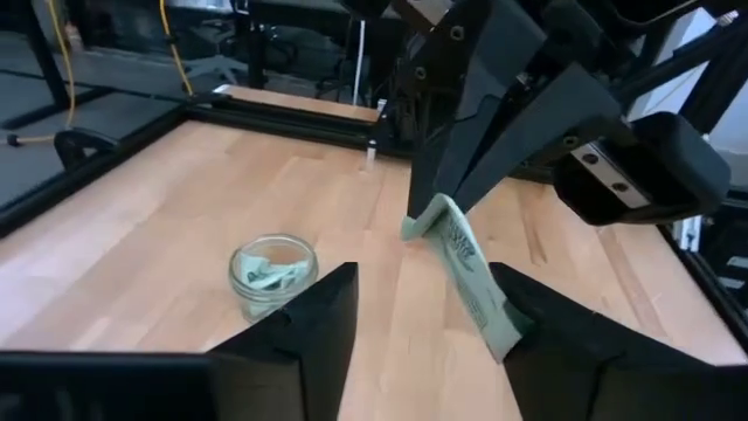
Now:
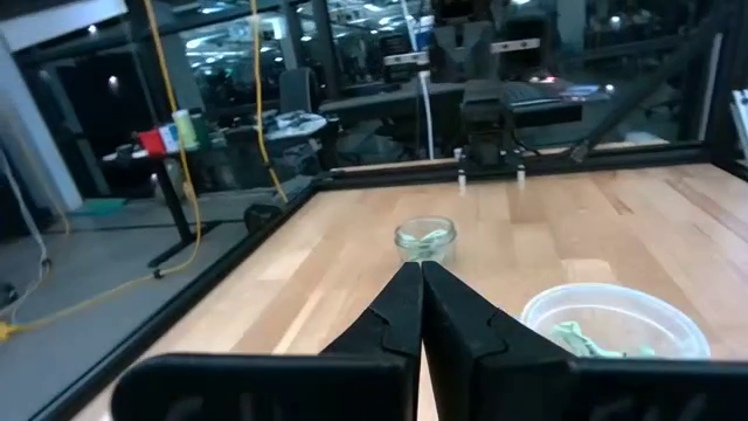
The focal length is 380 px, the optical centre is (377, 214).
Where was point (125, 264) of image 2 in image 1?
out of view
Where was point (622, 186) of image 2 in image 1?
[546, 213]
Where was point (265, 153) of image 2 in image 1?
[167, 25]
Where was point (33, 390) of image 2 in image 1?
out of view
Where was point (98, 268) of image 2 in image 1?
out of view
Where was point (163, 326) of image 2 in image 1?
out of view
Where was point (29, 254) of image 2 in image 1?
out of view
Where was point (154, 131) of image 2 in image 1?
out of view
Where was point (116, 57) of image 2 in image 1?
out of view
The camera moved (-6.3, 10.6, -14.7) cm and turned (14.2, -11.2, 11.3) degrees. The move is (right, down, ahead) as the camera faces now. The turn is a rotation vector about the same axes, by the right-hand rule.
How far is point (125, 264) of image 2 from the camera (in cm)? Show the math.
Same point in image 1: out of view, so can't triangulate
Estimated depth: about 289.8 cm
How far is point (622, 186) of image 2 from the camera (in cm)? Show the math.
Same point in image 1: (546, 213)
Lens distortion: small
With the camera's turn undone = (546, 213) rotated by (-14.2, 11.2, -11.3) degrees = (655, 268)
Shift in y = 268 - 186 = 82 px
Pixels from centre = 268 - 214 = 54 px
Depth = (focal length * move down - pixels from centre * move ahead) / shift = (380 * 10.6 - 54 * (-14.7)) / 82 = (4028 - (-793.8)) / 82 = 4821.8 / 82 = 58.8 cm
